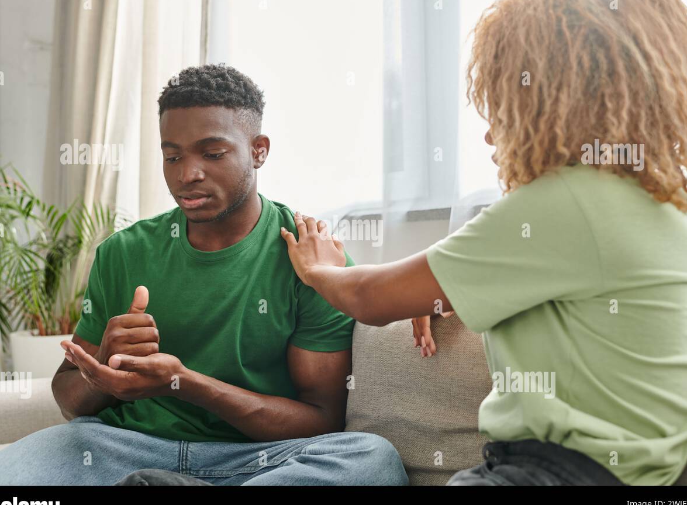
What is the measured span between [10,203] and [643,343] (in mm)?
2504

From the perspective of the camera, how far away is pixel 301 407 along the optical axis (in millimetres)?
1386

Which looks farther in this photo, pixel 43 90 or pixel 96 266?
pixel 43 90

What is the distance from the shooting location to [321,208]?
229 cm

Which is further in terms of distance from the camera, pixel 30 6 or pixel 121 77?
pixel 30 6

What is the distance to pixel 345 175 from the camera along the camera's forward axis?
223 centimetres

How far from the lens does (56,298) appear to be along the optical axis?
2.84 meters

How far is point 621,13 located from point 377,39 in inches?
50.9

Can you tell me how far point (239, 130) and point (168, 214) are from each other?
0.28 metres

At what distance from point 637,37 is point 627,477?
1.93 feet

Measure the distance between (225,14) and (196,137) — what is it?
58.2 inches

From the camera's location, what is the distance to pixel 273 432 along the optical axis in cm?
135

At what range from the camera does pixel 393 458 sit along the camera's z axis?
128 centimetres

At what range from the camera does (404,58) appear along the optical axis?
6.53 feet

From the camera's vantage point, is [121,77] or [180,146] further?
[121,77]

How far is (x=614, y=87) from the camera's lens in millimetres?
900

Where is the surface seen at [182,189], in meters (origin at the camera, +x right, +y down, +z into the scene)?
(-0.33, -0.13, 1.38)

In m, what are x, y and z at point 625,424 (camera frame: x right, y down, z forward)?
(0.37, 0.23, 0.88)

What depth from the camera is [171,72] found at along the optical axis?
267 centimetres

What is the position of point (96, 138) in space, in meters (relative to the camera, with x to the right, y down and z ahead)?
(-1.02, -0.47, 2.79)

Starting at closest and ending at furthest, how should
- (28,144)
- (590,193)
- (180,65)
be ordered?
(590,193), (180,65), (28,144)

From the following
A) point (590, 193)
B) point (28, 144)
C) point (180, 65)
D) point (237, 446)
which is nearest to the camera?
point (590, 193)

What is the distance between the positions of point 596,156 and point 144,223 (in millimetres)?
1027
